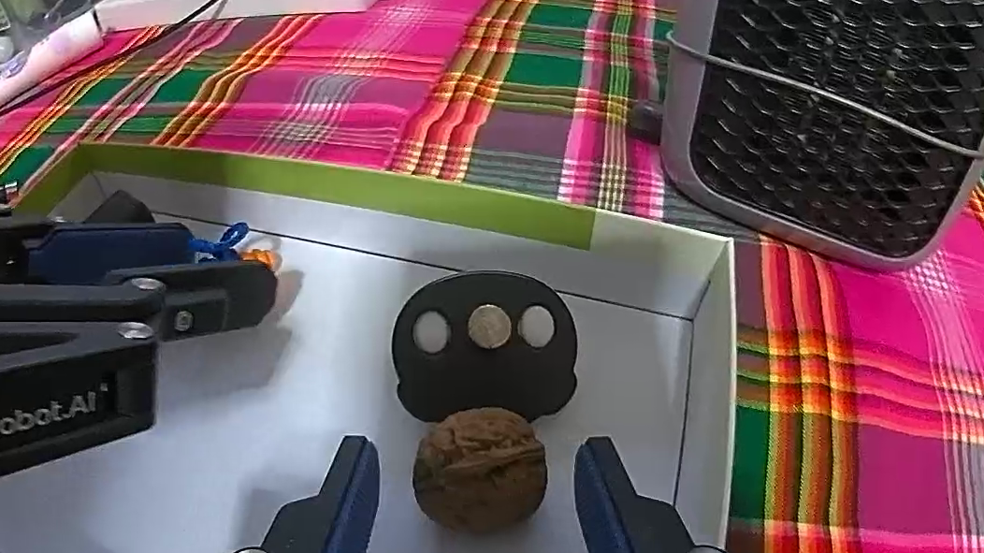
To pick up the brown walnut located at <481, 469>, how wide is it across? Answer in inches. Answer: Something like 1.1in.
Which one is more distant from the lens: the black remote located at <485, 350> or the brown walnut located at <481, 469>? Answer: The black remote is further away.
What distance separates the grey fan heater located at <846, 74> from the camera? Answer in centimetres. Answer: Close to 12.9cm.
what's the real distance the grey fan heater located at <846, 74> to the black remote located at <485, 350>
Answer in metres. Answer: My estimate is 0.129m.
